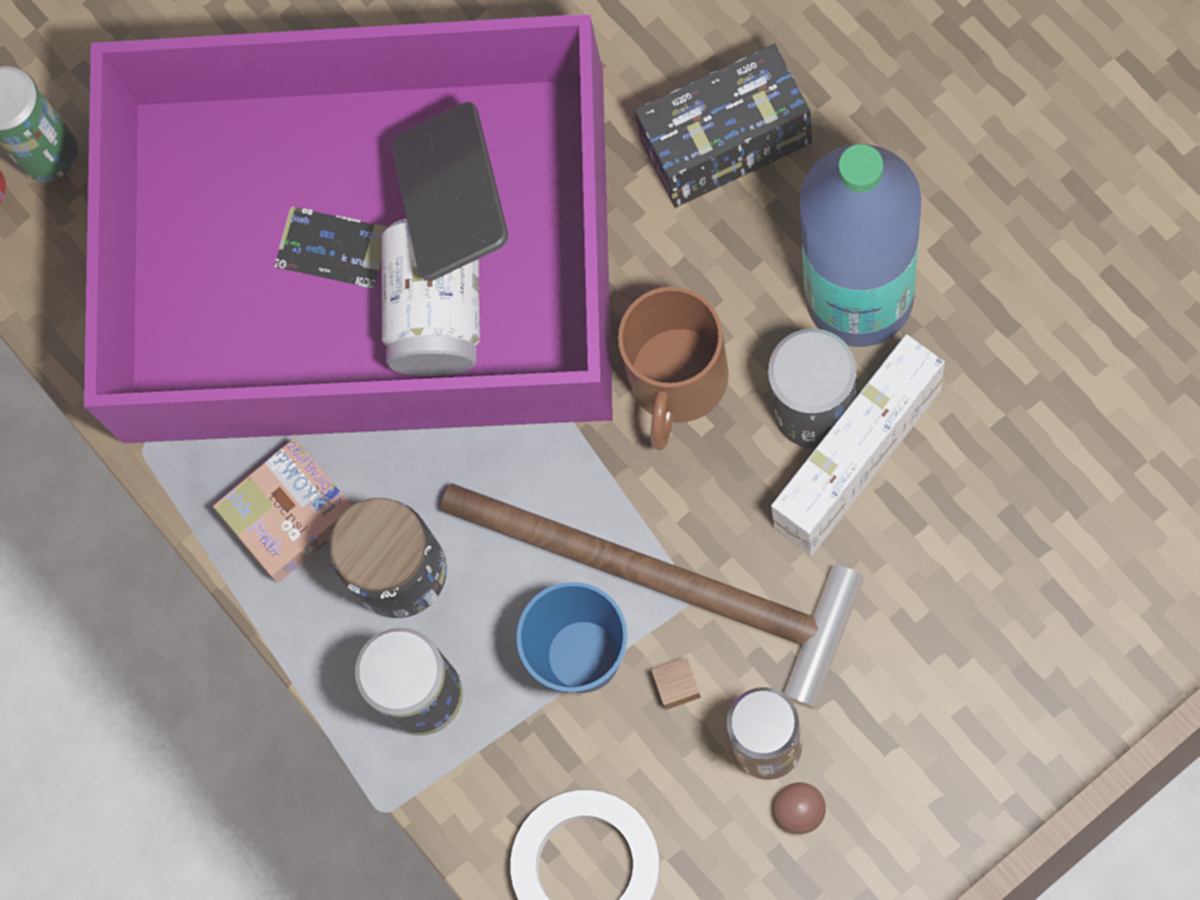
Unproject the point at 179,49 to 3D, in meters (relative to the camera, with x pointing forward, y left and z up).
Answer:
(2.225, 0.335, 0.319)

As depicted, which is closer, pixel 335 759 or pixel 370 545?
pixel 370 545

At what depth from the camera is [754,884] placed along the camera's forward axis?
2146 mm

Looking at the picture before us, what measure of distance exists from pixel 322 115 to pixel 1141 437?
2.364 feet

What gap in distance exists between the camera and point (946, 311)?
2240mm

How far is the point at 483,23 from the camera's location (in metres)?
2.205

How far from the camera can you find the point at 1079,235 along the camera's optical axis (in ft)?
7.368

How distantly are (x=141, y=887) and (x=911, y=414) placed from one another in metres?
1.127

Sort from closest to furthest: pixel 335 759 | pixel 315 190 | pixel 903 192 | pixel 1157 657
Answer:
pixel 903 192, pixel 1157 657, pixel 315 190, pixel 335 759

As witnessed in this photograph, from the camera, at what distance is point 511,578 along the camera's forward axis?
2219mm

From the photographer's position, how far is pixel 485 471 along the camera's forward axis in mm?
2242

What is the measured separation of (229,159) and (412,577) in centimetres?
42.4

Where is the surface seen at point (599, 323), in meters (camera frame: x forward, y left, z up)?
(2.147, 0.000, 0.097)

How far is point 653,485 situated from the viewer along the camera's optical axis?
2227mm

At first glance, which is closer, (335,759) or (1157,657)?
(1157,657)

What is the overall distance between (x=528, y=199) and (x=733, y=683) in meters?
0.434

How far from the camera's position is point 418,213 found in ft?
7.231
